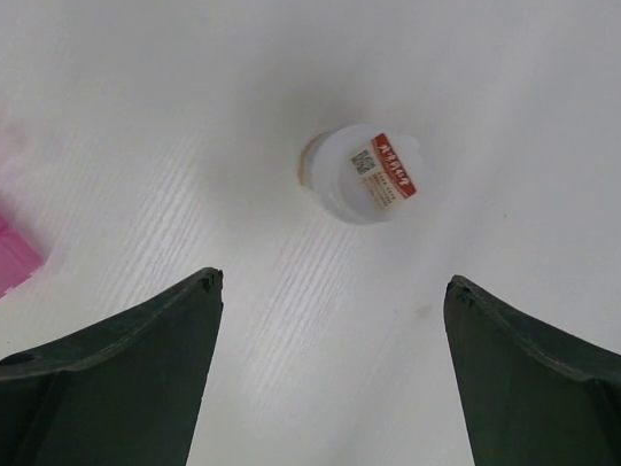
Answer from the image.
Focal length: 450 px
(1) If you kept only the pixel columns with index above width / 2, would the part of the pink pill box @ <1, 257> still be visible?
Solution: No.
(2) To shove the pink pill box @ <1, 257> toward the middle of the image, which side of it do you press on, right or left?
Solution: Left.
